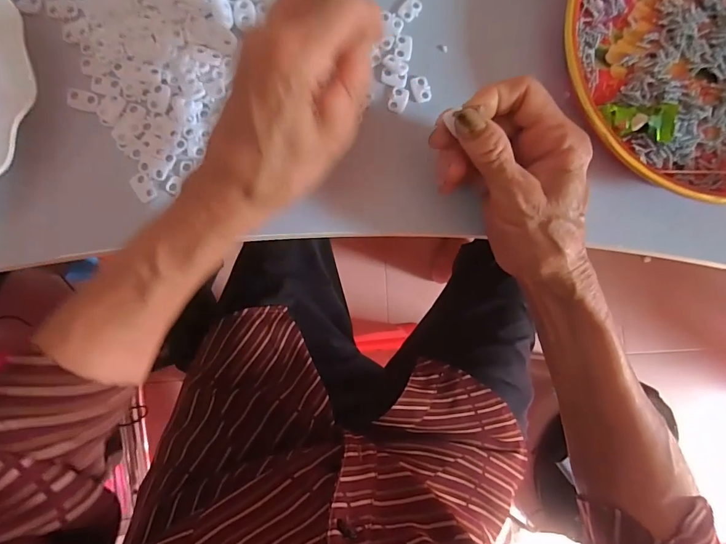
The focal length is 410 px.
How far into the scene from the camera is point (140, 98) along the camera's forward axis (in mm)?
261

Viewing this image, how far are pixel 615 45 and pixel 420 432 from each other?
36.7 cm

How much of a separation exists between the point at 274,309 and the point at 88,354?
0.249 meters

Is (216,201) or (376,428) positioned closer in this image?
(216,201)

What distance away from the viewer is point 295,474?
0.307 meters

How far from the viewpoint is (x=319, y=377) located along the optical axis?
1.368ft

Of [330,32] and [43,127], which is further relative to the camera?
[43,127]

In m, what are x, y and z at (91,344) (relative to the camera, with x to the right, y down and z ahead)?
(-0.143, 0.038, 0.213)

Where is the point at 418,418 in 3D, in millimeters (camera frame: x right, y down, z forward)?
(55, 147, 405)

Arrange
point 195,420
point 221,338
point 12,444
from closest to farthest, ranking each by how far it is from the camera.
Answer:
point 12,444 < point 195,420 < point 221,338

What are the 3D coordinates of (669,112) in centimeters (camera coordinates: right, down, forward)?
(21.1, -11.0, 28.0)

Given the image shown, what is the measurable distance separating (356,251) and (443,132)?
0.795 metres

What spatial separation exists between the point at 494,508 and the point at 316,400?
8.40 inches

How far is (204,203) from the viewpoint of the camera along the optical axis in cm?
20.4

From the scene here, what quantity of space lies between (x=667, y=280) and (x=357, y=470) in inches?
39.26

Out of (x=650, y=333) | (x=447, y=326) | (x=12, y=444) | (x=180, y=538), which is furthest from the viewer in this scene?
(x=650, y=333)

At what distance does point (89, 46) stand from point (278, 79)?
17.1 cm

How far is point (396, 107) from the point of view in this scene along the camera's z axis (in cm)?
28.3

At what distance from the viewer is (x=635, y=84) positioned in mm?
293

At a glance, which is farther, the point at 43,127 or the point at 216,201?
the point at 43,127

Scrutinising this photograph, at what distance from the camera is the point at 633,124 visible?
11.05 inches

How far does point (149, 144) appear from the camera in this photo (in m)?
0.259

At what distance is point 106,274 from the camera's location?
0.216 metres
